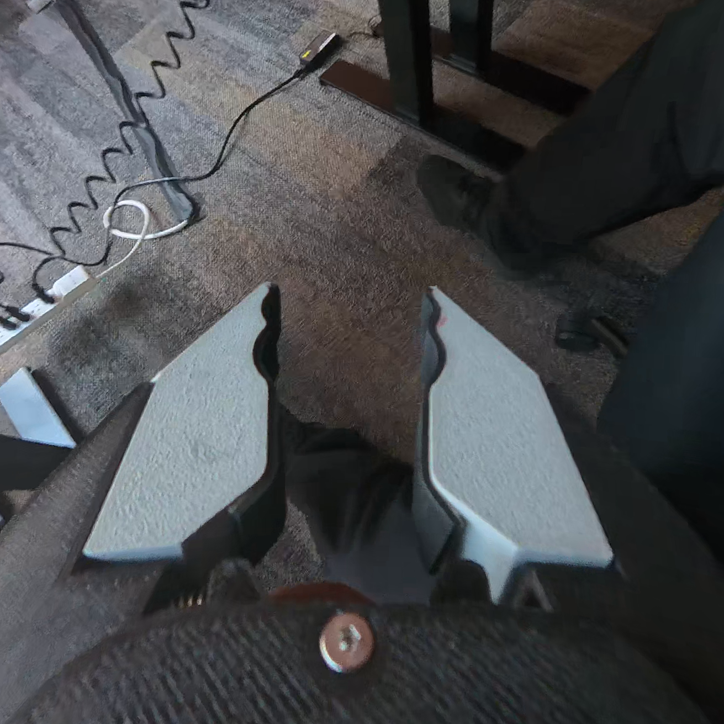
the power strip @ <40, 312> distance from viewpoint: 919 mm
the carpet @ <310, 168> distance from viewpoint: 1014 mm
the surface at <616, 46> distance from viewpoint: 939 mm
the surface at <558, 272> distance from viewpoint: 824 mm
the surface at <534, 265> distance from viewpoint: 800 mm
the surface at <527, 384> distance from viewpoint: 94 mm
